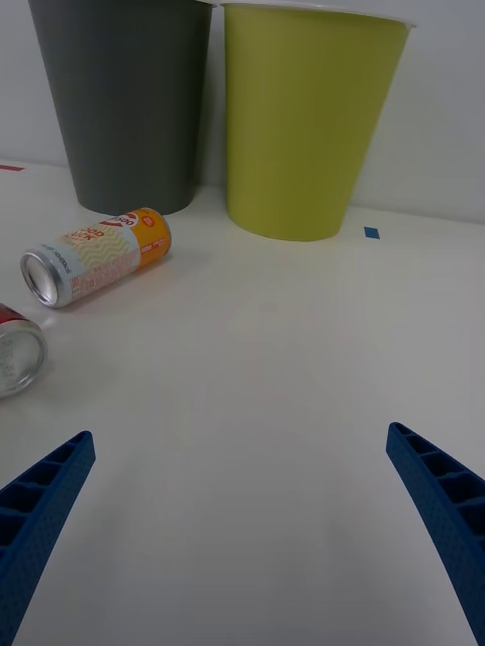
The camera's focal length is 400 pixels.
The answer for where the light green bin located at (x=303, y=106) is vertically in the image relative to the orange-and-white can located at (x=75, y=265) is up.
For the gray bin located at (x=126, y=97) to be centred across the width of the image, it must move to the right.
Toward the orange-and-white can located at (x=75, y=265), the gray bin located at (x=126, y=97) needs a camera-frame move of 0 inches to the left, 8 inches down and 4 inches back.
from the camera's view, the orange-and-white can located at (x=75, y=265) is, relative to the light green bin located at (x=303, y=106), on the left.
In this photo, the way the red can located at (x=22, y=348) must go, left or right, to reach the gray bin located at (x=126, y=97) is right.
